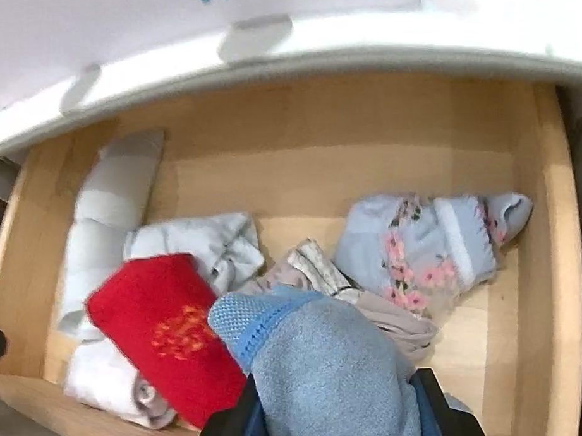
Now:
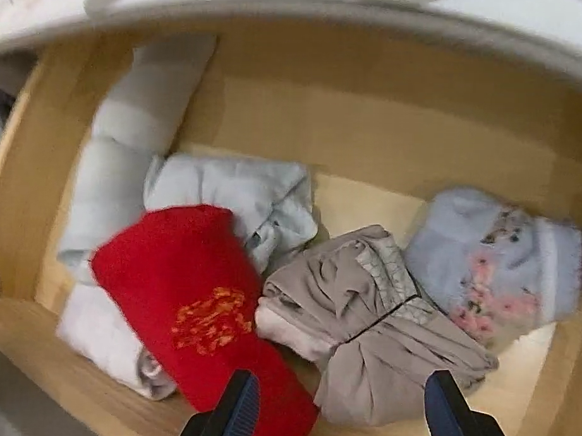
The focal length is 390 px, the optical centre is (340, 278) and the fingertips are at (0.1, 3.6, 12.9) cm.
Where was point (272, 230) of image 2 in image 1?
[226, 265]
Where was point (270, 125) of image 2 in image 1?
[216, 190]
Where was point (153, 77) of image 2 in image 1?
[117, 167]
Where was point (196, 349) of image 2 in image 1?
[175, 356]
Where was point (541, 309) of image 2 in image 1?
[459, 269]
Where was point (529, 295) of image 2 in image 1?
[443, 260]
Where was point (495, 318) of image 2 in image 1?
[423, 290]
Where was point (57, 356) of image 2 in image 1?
[66, 406]
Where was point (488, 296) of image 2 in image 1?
[408, 270]
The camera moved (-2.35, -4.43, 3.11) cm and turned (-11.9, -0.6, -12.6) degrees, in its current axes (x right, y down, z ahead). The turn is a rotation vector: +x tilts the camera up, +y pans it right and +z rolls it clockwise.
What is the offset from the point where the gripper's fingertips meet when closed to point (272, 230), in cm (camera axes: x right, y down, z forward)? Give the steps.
In image 1: (226, 265)
Lens distortion: small
With the camera's turn undone = (226, 265) rotated by (11.9, 0.6, 12.6) degrees = (241, 158)
Parallax in y = 158 - 230 = -72 px
Pixels from centre = 158 - 278 = -120 px
Depth = (focal length * move down - pixels from centre * move ahead) / parallax = (390 * (-4.43) - (-120) * 3.11) / (-72) = (-1727.7 - (-373.2)) / (-72) = -1354.5 / (-72) = 18.8 cm
Right of the camera = (x - centre x) * depth / focal length = (272 - 340) * 18.8 / 390 = -3.3 cm
Down from the camera = (y - centre y) * depth / focal length = (230 - 278) * 18.8 / 390 = -2.3 cm
From the fingertips = (right, down, depth) - fingertips = (-3.3, -2.3, 18.8) - (0.1, 3.6, 12.9) = (-3.4, -5.9, 5.9) cm
Would the fingertips close on that exact spot? no
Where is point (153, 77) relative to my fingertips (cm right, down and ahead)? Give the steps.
In image 1: (117, 167)
Lens distortion: too large to triangulate
Depth: about 19.5 cm
Right of the camera: about -11.5 cm
Down from the camera: about -12.3 cm
From the fingertips = (right, down, depth) - fingertips = (-11.5, -12.3, 19.5) - (0.1, 3.6, 12.9) = (-11.6, -15.9, 6.6) cm
Would the fingertips close on that exact spot? no
